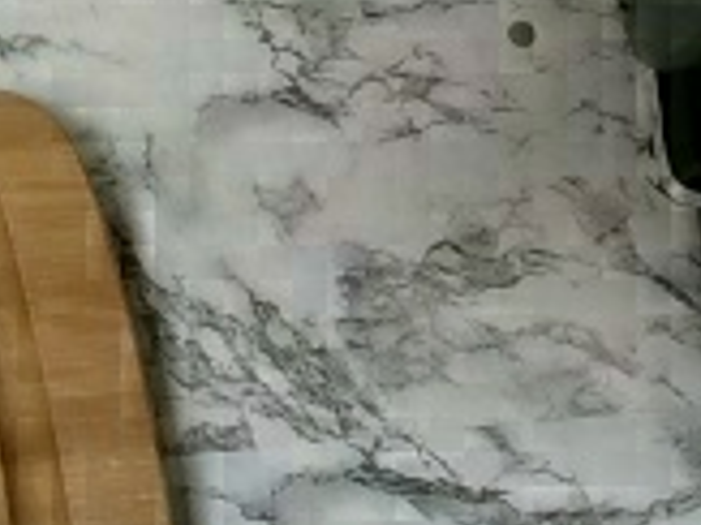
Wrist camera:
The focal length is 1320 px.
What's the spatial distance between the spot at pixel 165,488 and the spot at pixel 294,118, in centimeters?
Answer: approx. 8.4 centimeters
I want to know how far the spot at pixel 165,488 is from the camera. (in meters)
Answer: approx. 0.245 meters
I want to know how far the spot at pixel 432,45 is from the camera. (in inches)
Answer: approx. 11.4 inches
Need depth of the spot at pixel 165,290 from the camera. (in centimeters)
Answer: approx. 27.3 centimeters
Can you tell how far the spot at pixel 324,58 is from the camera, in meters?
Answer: approx. 0.288 meters
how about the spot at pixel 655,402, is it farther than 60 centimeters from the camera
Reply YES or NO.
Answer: NO
